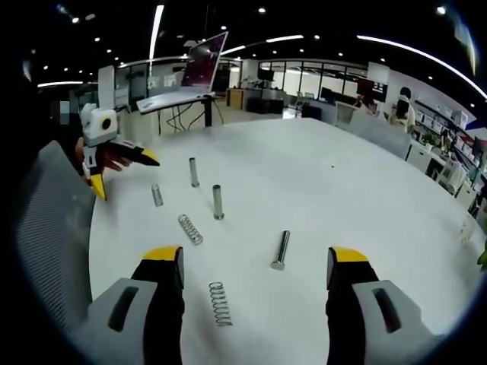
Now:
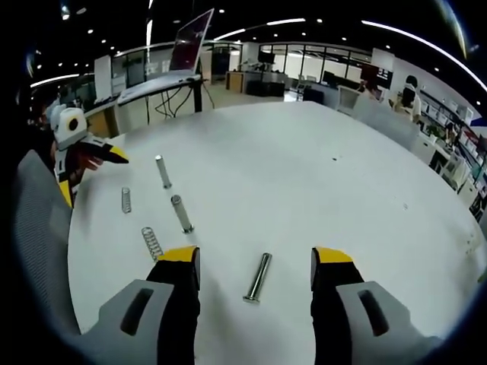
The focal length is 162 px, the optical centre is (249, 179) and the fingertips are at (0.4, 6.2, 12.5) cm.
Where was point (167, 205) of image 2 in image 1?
[198, 199]
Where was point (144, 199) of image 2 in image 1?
[174, 195]
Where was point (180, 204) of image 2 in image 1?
[219, 191]
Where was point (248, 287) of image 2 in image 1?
[274, 254]
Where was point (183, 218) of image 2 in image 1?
[219, 204]
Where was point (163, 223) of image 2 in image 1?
[196, 213]
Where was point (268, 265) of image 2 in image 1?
[288, 239]
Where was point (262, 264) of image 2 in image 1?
[283, 238]
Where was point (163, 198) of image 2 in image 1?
[193, 194]
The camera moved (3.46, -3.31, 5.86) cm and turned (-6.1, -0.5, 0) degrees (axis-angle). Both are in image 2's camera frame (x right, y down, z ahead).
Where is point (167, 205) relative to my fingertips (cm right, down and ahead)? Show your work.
In image 1: (198, 199)
Lens distortion: too large to triangulate
Estimated depth ≈ 21.8 cm
Right of the camera ≈ -12.3 cm
Down from the camera ≈ 4.0 cm
From the fingertips = (right, down, depth) − fingertips = (-12.3, 4.0, 21.8) − (0.4, 6.2, 12.5) = (-12.7, -2.2, 9.3) cm
Would closing now pinch that exact spot? no
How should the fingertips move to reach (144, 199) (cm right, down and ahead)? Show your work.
In image 1: (174, 195)
Lens distortion: too large to triangulate
Estimated depth ≈ 22.1 cm
Right of the camera ≈ -17.1 cm
Down from the camera ≈ 3.3 cm
From the fingertips = (right, down, depth) − fingertips = (-17.1, 3.3, 22.1) − (0.4, 6.2, 12.5) = (-17.5, -2.9, 9.6) cm
Would closing now pinch that exact spot? no
